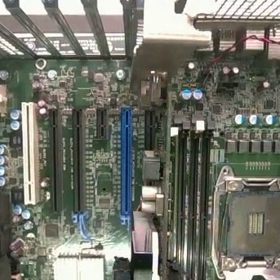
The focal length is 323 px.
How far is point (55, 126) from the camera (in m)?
0.272
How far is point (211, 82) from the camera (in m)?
0.274
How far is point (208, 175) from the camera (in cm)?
27.8
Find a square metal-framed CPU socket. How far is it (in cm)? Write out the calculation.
Position in the image: (259, 220)
Edges: (257, 177), (257, 266)
Size in the image = 266 - 177 = 89 px
Real size ≈ 8.0 cm
Depth = focal length · real size / size in the image = 323 · 8.0 / 89 = 29.0 cm
